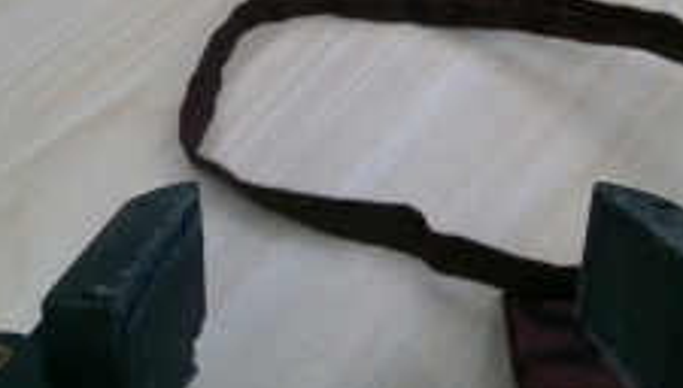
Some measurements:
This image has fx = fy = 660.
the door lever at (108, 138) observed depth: not in view
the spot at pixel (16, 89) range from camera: 20 centimeters
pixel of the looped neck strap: (541, 19)
